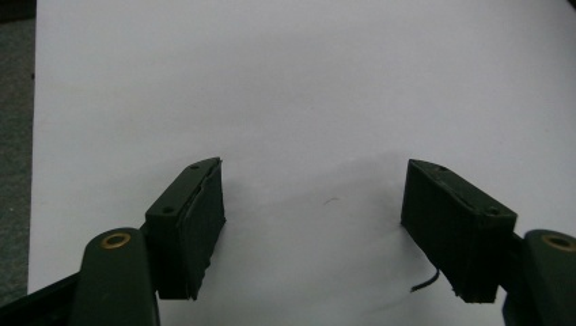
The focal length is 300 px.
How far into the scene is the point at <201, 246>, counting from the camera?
76 millimetres
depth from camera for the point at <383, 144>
118 millimetres
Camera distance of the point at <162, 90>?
125 millimetres
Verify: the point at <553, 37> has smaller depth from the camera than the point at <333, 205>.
no
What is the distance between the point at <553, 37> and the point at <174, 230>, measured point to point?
181 millimetres
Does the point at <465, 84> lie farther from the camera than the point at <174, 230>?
yes
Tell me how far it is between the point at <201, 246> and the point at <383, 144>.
79 millimetres
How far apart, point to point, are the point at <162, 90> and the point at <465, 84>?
131 millimetres
